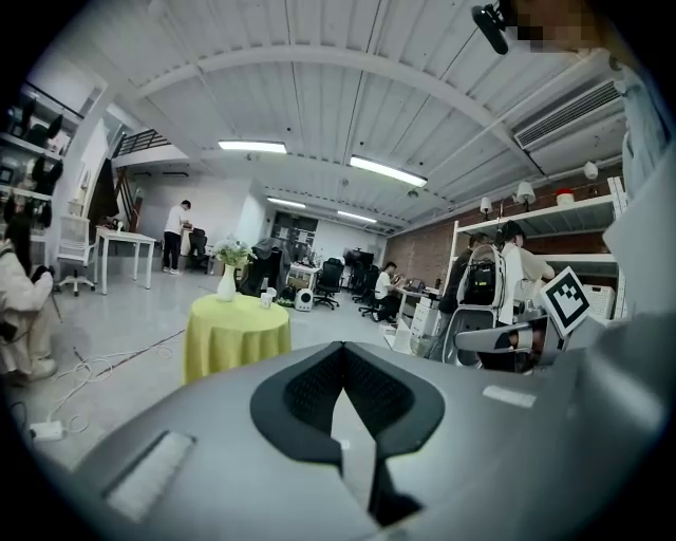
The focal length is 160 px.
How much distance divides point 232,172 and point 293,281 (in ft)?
11.54

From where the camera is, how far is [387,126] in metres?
1.63

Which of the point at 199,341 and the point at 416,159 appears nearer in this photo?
the point at 199,341

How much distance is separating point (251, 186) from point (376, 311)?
4603mm

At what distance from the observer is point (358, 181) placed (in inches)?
129.68

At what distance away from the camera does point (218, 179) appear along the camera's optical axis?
3.57 meters

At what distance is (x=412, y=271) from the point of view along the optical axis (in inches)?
163.58

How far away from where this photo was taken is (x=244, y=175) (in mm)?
3705

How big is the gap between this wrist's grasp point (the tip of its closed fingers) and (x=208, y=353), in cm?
68.8

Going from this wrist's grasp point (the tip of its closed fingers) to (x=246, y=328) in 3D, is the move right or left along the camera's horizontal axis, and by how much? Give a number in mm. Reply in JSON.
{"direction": "left", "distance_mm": 379}

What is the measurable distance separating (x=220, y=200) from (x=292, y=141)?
284.5 centimetres

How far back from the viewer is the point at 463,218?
8.669 feet

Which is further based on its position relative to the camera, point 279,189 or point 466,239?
point 279,189

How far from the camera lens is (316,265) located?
14.217 feet

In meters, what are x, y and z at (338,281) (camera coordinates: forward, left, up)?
(3.731, 0.026, -0.334)

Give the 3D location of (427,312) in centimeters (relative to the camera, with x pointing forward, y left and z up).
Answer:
(243.7, -146.9, -75.4)

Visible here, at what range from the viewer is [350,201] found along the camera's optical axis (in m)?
4.49

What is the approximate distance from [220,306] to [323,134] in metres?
2.62

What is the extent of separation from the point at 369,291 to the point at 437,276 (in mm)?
1531

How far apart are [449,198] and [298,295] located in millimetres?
3692

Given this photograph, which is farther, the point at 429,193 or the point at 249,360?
the point at 429,193

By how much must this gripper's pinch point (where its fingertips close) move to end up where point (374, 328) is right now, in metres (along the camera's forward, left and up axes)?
(2.675, -0.628, -1.060)

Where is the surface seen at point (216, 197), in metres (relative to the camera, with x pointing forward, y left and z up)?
(3.577, 3.427, 1.954)

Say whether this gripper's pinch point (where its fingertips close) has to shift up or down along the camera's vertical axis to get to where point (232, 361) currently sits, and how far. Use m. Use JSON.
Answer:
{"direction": "down", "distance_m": 0.315}

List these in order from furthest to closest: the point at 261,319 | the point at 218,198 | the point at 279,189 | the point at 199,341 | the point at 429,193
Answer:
1. the point at 279,189
2. the point at 218,198
3. the point at 429,193
4. the point at 261,319
5. the point at 199,341

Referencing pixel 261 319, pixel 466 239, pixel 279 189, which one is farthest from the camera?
pixel 279 189

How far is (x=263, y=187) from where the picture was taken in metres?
4.43
